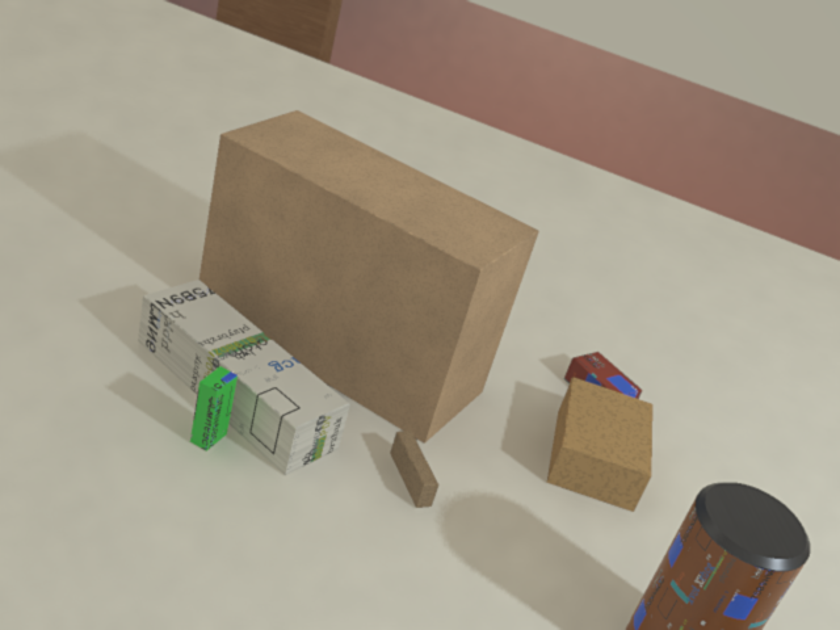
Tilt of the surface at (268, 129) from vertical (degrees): 90
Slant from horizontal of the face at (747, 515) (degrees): 0
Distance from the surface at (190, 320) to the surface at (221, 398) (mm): 87
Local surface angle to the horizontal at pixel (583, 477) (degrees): 90
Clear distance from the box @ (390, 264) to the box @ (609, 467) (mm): 63
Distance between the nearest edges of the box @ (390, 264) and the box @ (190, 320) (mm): 22
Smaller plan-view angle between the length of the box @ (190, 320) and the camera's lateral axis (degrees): 43
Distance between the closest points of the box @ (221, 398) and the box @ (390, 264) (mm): 100
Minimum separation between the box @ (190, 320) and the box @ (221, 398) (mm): 8
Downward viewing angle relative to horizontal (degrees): 32
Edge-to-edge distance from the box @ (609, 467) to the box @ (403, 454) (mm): 98
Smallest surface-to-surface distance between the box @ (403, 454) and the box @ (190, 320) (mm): 37
